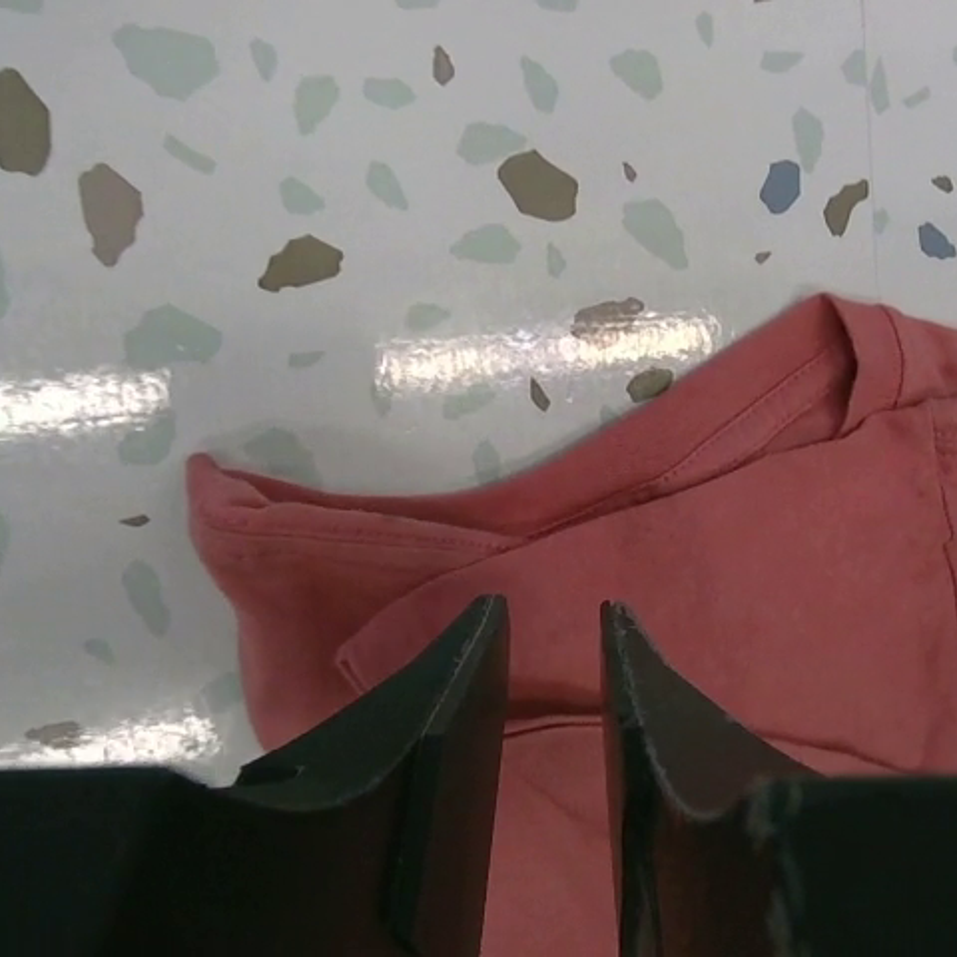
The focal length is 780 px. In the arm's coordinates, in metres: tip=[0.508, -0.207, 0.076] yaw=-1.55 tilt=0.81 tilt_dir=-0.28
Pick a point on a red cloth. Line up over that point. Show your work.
Red cloth: pixel (846, 523)
Spot straight below the gripper: (505, 572)
Error right in the image ≈ 0.098 m
Error up in the image ≈ 0.009 m
Image right, in the arm's axes = (cos(yaw), sin(yaw)) = (cos(-1.55), sin(-1.55)) = (0.021, -1.000)
Image up, in the arm's axes = (-sin(yaw), cos(yaw)) = (1.000, 0.021)
Move = error right × image right + error up × image up = 0.098 × (0.021, -1.000) + 0.009 × (1.000, 0.021) = (0.011, -0.098) m
Goal = tip + move = (0.508, -0.207) + (0.011, -0.098) = (0.519, -0.305) m
Length of the move = √(0.011² + (-0.098)²) = 0.099 m
Lined up already (within 0.02 m)? 0.099 ≥ 0.02, so no
